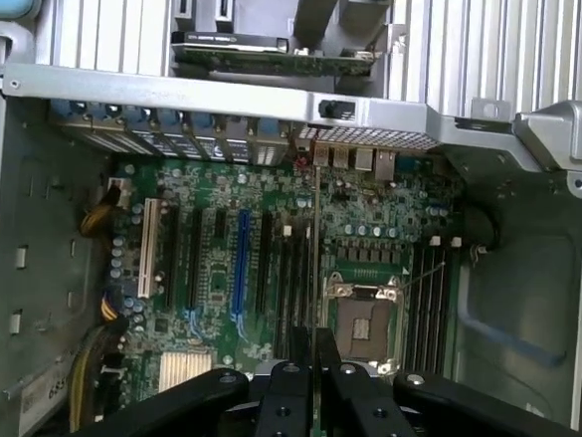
**What is the depth value of the green motherboard at (381, 210)? Answer in a sentence.**
It's about 0.369 meters away.

**For this photo, is the point at (219, 94) or the point at (545, 204) closer to the camera? Answer in a sentence.**
The nearer one is the point at (219, 94).

**what depth is the point at (112, 1) at
Tell me briefly.**
About 0.364 meters.

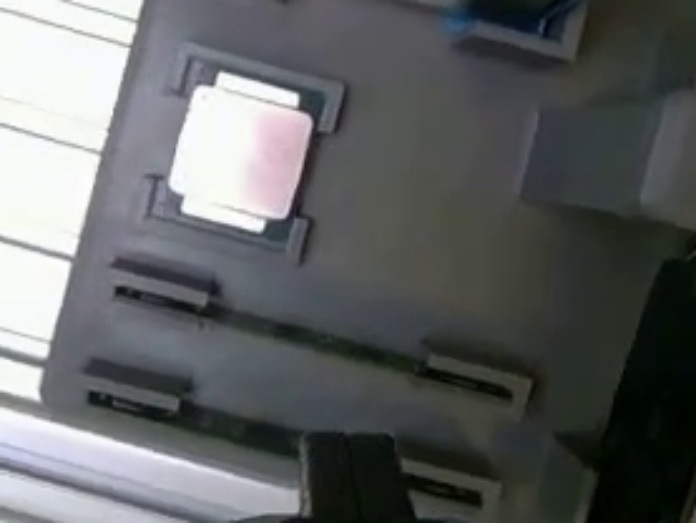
**What is the depth value of the processor chip at (237, 149)? Answer in a sentence.**
It's about 0.327 meters away.

**For this photo, is the point at (599, 152) or the grey holder at (476, 227) closer to the camera? Answer in a sentence.**
The nearer one is the point at (599, 152).

**what depth is the ram at (315, 333) at
Tell me briefly.**
About 0.349 meters.

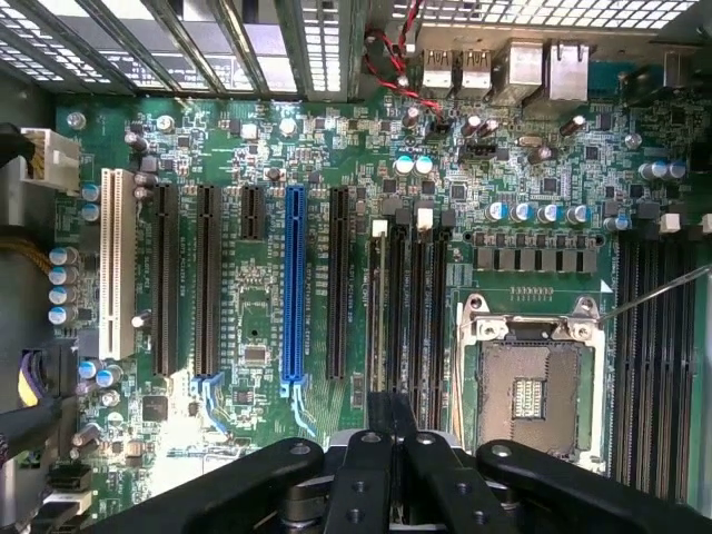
**What is the depth value of the bare socket at (528, 391)? Answer in a sentence.**
It's about 0.215 meters away.

**what depth is the point at (349, 310) at
Tell me briefly.**
About 0.213 meters.

